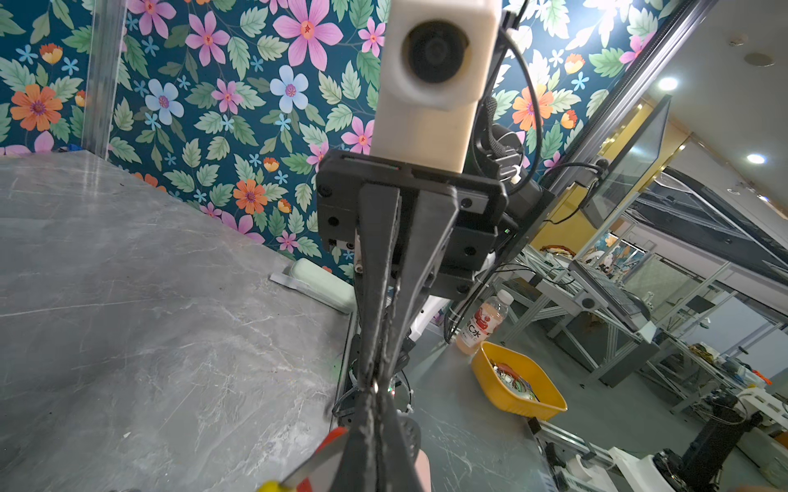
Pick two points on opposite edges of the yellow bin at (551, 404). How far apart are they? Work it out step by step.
Real size ~ 25.7 cm
Opposite edges: (472, 362), (566, 409)
Size in the image = sqrt((566 - 472)**2 + (409 - 362)**2) = 105 px
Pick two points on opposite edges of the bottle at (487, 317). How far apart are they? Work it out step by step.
Real size ~ 19.9 cm
Opposite edges: (460, 349), (509, 293)
Size in the image = sqrt((509 - 460)**2 + (349 - 293)**2) = 74 px
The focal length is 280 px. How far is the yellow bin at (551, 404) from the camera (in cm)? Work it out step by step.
Depth = focal length * real size / size in the image = 280 * 25.7 / 105 = 68.5 cm
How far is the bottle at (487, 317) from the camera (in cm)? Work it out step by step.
Depth = focal length * real size / size in the image = 280 * 19.9 / 74 = 75.3 cm
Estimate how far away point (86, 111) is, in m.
0.63
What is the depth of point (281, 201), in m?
0.73
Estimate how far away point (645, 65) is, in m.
0.56
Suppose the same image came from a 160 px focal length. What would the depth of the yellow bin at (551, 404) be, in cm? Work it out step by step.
Depth = focal length * real size / size in the image = 160 * 25.7 / 105 = 39.2 cm
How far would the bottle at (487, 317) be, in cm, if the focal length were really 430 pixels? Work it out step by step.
Depth = focal length * real size / size in the image = 430 * 19.9 / 74 = 115.6 cm
